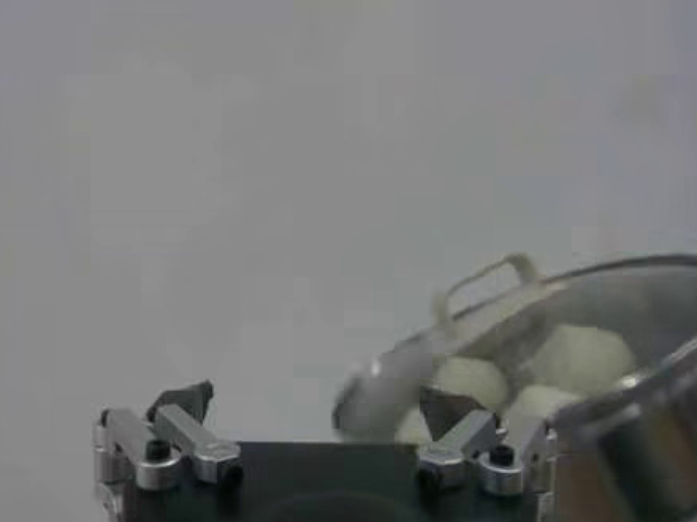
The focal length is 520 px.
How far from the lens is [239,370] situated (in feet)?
2.269

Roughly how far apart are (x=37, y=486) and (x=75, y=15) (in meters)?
0.626

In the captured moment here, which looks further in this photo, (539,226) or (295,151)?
(539,226)

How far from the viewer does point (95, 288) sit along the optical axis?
65.4 centimetres

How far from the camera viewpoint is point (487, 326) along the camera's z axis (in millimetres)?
519

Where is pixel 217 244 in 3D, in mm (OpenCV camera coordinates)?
(-176, -22, 688)

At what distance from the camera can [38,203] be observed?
64.2cm

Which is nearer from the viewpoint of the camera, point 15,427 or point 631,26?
point 15,427

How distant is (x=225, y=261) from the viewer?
0.690 m

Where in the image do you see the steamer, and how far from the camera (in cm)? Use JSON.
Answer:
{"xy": [674, 402], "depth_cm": 28.4}

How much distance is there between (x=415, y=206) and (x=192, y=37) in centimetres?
38.7

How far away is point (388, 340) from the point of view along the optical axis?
0.735m

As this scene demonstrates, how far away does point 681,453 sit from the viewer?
28.4 centimetres

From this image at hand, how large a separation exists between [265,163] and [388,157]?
6.80 inches

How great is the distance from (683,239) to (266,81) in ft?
2.139

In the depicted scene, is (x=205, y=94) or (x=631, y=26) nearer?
(x=205, y=94)

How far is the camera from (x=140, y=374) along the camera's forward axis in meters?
0.664

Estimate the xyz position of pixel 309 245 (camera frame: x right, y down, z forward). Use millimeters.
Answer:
(-55, -21, 714)
